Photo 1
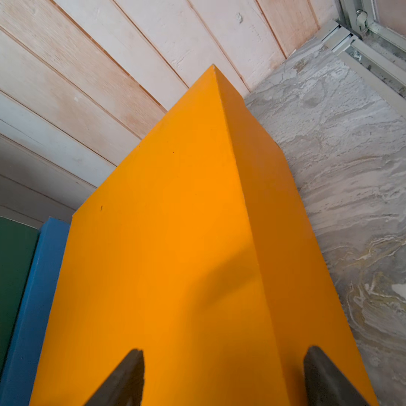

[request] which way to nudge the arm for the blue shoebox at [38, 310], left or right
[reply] Left
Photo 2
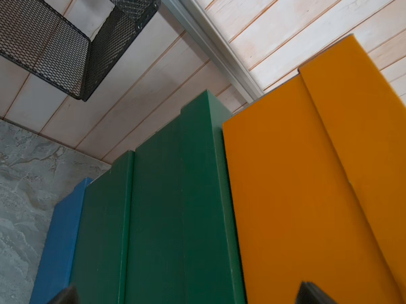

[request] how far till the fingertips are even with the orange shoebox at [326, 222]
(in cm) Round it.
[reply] 4 cm
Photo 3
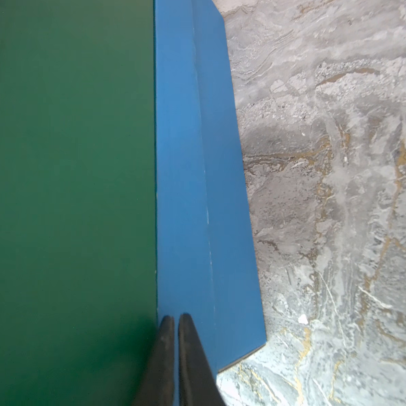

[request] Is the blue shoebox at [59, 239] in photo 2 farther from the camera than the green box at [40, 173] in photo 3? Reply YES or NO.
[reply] YES
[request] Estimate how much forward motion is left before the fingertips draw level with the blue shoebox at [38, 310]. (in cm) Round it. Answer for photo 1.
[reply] 17 cm
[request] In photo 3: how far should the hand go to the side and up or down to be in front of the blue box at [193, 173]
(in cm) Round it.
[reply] 1 cm right / 4 cm up
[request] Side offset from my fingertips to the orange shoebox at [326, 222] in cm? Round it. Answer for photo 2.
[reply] 8 cm right
